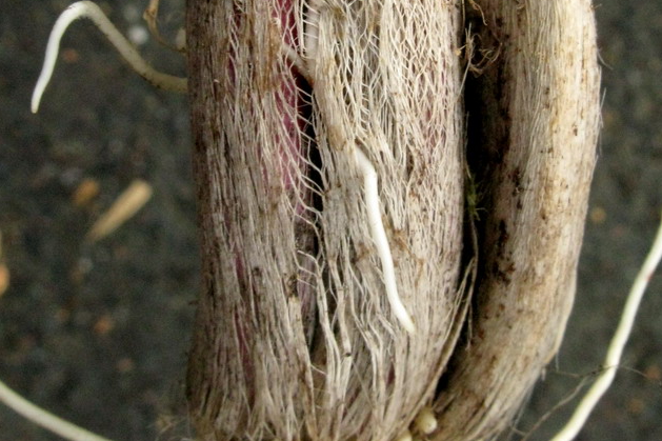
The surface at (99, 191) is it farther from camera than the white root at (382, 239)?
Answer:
yes
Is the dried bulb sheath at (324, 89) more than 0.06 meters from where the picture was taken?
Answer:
yes
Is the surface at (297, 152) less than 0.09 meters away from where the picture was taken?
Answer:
no
